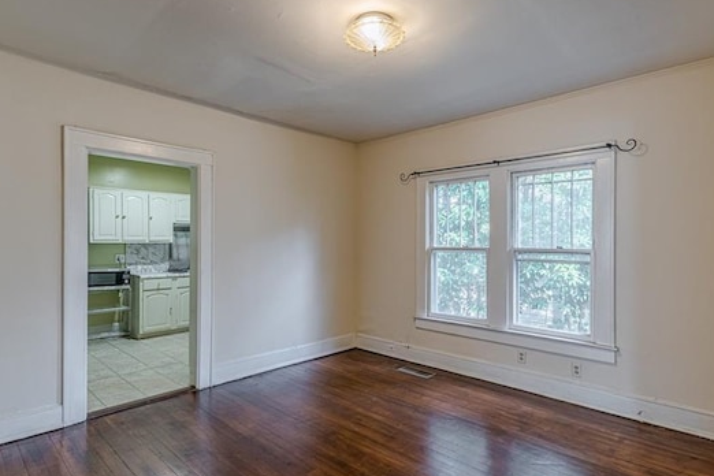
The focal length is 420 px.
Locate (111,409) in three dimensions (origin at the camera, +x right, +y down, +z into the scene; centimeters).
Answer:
(-194, 136, 343)

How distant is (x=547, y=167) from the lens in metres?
3.66

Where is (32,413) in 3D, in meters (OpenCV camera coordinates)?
(-2.24, 1.21, 3.01)

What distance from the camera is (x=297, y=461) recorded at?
2.62m

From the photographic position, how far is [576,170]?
3.54 metres

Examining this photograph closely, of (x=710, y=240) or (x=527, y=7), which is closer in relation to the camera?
(x=527, y=7)

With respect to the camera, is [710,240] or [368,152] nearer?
[710,240]

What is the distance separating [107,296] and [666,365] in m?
6.60

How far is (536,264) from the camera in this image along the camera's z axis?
380cm

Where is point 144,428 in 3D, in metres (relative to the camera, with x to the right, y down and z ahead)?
(-1.52, 1.37, 3.10)

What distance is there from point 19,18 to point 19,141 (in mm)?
860

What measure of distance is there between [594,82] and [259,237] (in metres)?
3.33

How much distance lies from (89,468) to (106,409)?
3.12 ft

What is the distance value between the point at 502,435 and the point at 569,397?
3.23 feet

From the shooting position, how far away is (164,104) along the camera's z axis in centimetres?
372

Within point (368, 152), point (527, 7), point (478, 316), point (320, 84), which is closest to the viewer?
point (527, 7)

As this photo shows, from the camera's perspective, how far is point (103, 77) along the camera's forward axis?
3.33 m

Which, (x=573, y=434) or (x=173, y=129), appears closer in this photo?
(x=573, y=434)

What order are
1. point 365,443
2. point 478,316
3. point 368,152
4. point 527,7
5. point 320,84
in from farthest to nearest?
1. point 368,152
2. point 478,316
3. point 320,84
4. point 365,443
5. point 527,7

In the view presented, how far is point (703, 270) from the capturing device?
114 inches

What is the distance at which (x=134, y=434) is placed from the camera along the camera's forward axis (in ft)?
9.87

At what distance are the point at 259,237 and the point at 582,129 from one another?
3162 millimetres

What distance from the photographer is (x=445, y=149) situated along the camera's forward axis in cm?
449
